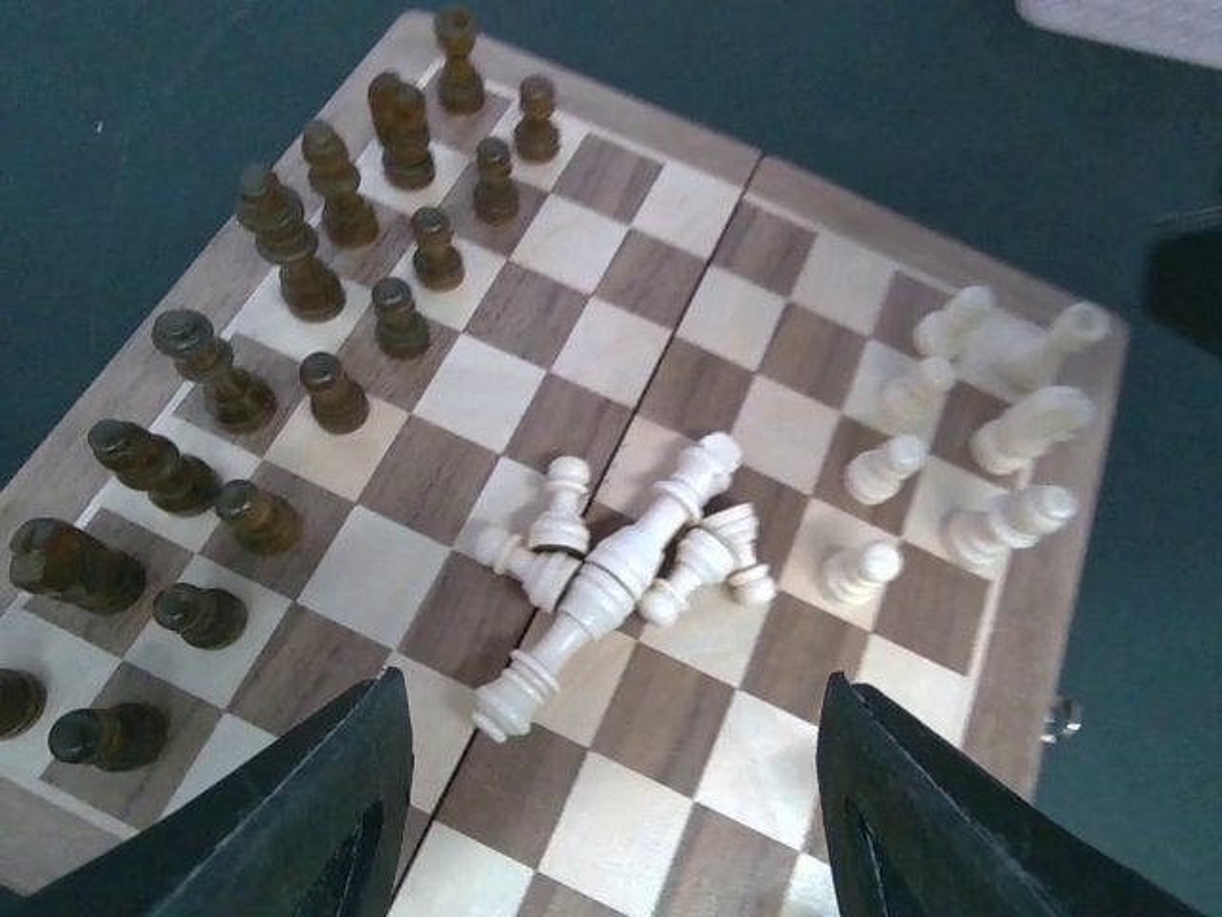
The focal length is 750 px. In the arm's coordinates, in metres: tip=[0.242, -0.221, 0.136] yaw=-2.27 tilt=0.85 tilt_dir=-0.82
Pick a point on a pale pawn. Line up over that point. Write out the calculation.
Pale pawn: pixel (875, 476)
Where the gripper would land: (568, 746)
Error right in the picture ≈ 0.086 m
Error up in the picture ≈ 0.073 m
Picture right, in the arm's axes = (cos(yaw), sin(yaw)) = (cos(-2.27), sin(-2.27)) = (-0.644, -0.765)
Picture up, in the arm's axes = (-sin(yaw), cos(yaw)) = (0.765, -0.644)
Move = error right * picture right + error up * picture up = 0.086 * (-0.644, -0.765) + 0.073 * (0.765, -0.644) = (0.000, -0.113) m
Goal = tip + move = (0.242, -0.221) + (0.000, -0.113) = (0.242, -0.334) m
Distance to move = sqrt(0.000^2 + (-0.113)^2) = 0.113 m
Lined up before moving (within 0.02 m)? 0.113 >= 0.02, so no
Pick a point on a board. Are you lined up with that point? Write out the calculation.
Board: pixel (680, 287)
Where the gripper would land: (568, 746)
Error right in the picture ≈ 0.032 m
Error up in the picture ≈ 0.141 m
Picture right, in the arm's axes = (cos(yaw), sin(yaw)) = (cos(-2.27), sin(-2.27)) = (-0.644, -0.765)
Picture up, in the arm's axes = (-sin(yaw), cos(yaw)) = (0.765, -0.644)
Move = error right * picture right + error up * picture up = 0.032 * (-0.644, -0.765) + 0.141 * (0.765, -0.644) = (0.087, -0.115) m
Goal = tip + move = (0.242, -0.221) + (0.087, -0.115) = (0.329, -0.336) m
Distance to move = sqrt(0.087^2 + (-0.115)^2) = 0.144 m
Lined up (within 0.02 m)? 0.144 >= 0.02, so no
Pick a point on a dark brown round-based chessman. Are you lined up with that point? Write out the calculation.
Dark brown round-based chessman: pixel (121, 736)
Where the gripper would land: (568, 746)
Error right in the picture ≈ -0.102 m
Error up in the picture ≈ 0.000 m
Picture right, in the arm's axes = (cos(yaw), sin(yaw)) = (cos(-2.27), sin(-2.27)) = (-0.644, -0.765)
Picture up, in the arm's axes = (-sin(yaw), cos(yaw)) = (0.765, -0.644)
Move = error right * picture right + error up * picture up = -0.102 * (-0.644, -0.765) + 0.000 * (0.765, -0.644) = (0.066, 0.078) m
Goal = tip + move = (0.242, -0.221) + (0.066, 0.078) = (0.308, -0.143) m
Distance to move = sqrt(0.066^2 + 0.078^2) = 0.102 m
Lined up (within 0.02 m)? 0.102 >= 0.02, so no
